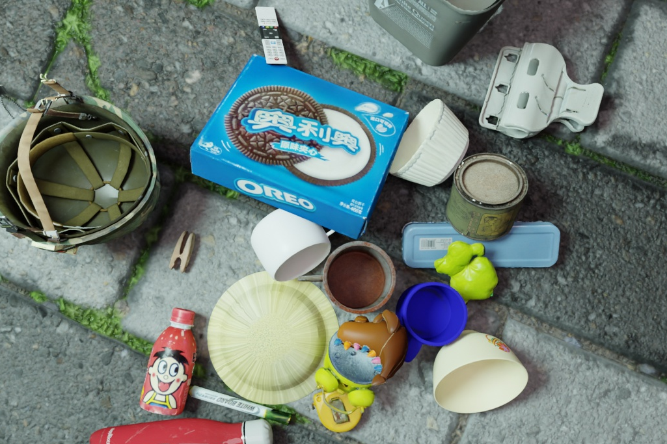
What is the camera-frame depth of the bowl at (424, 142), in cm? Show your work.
Edge pixels: (444, 103), (392, 175)
Actual span parallel to the image plane: about 11.9 cm
Span in the image = sqrt((444 - 392)^2 + (175 - 103)^2) = 89 px
Focal length: about 600 px
Depth = focal length * actual span / span in the image = 600 * 11.9 / 89 = 80.2 cm
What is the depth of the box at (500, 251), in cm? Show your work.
Edge pixels: (402, 245), (559, 244)
Actual span parallel to the image plane: about 21.7 cm
Span in the image = sqrt((559 - 402)^2 + (245 - 244)^2) = 157 px
Depth = focal length * actual span / span in the image = 600 * 21.7 / 157 = 82.9 cm
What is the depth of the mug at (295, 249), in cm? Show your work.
Edge pixels: (265, 270), (321, 226)
Actual span parallel to the image plane: about 9.4 cm
Span in the image = sqrt((321 - 265)^2 + (270 - 226)^2) = 71 px
Depth = focal length * actual span / span in the image = 600 * 9.4 / 71 = 79.4 cm
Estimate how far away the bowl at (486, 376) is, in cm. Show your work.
Edge pixels: (432, 373), (528, 373)
Actual span parallel to the image plane: about 12.4 cm
Span in the image = 528 - 432 = 96 px
Depth = focal length * actual span / span in the image = 600 * 12.4 / 96 = 77.5 cm
